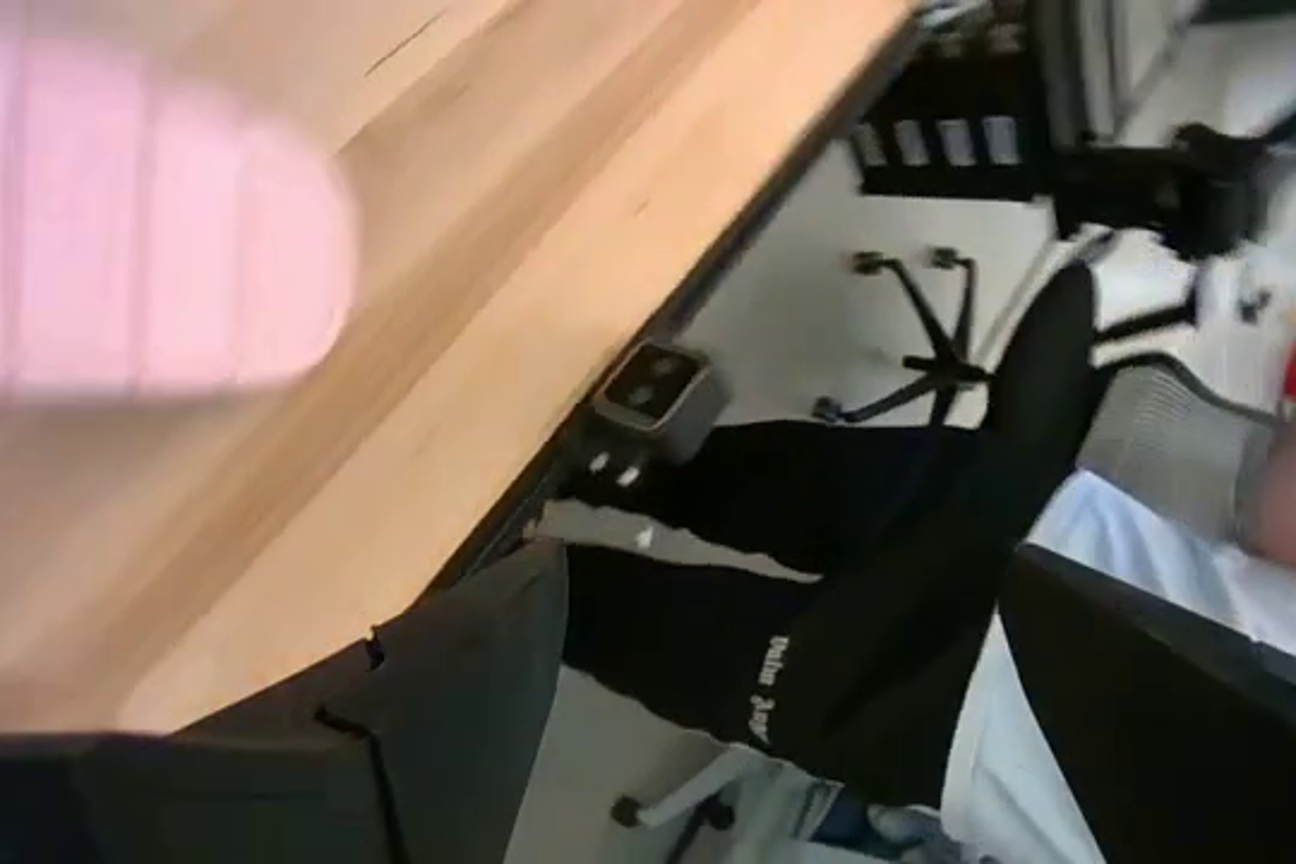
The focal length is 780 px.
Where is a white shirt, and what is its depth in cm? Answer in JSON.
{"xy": [1006, 805], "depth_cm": 48.9}
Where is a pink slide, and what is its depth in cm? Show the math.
Location: (152, 219)
Edge pixels: (150, 70), (150, 394)
Size in the image = 394 - 70 = 324 px
Real size ≈ 7.9 cm
Distance from the camera = focal length * real size / size in the image = 780 * 7.9 / 324 = 19.0 cm
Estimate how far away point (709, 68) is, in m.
0.362
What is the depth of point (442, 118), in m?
0.276
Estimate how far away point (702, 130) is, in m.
0.366
